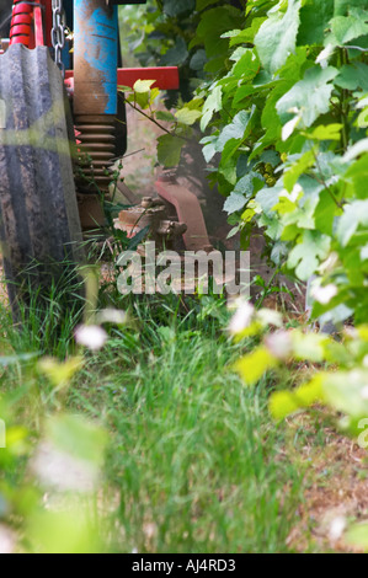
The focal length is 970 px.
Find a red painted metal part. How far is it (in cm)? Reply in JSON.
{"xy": [144, 74], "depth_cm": 328.1}
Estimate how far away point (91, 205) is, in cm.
259.0
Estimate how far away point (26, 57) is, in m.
2.374
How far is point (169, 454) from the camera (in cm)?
186.0
